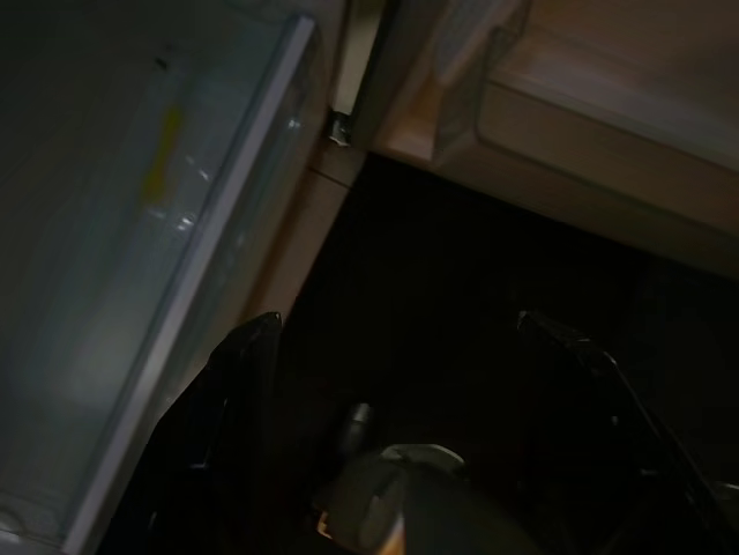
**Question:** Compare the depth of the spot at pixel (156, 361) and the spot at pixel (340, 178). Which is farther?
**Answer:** spot at pixel (340, 178)

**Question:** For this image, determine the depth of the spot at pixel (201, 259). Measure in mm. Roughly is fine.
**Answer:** 374

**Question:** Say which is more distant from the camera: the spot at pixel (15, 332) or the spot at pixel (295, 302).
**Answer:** spot at pixel (295, 302)

